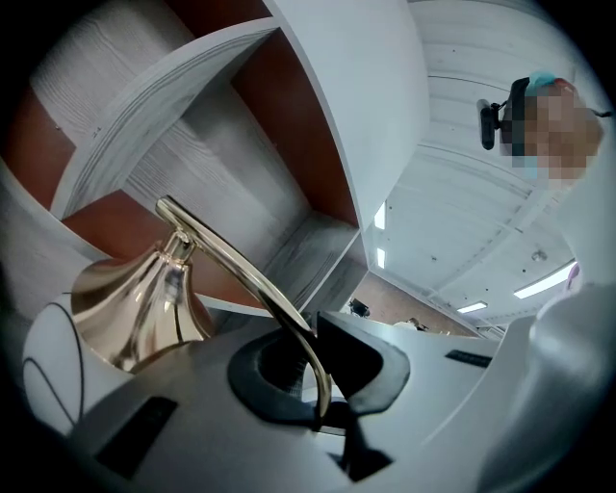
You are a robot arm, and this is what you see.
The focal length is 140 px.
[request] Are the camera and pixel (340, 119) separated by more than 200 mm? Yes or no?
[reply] Yes.
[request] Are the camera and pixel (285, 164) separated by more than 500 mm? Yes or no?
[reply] No.
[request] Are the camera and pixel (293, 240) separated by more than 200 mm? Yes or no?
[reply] Yes.
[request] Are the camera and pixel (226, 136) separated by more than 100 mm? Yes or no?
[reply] Yes.
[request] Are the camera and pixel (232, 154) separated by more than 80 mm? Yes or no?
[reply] Yes.
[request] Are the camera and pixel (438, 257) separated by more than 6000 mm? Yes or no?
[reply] No.
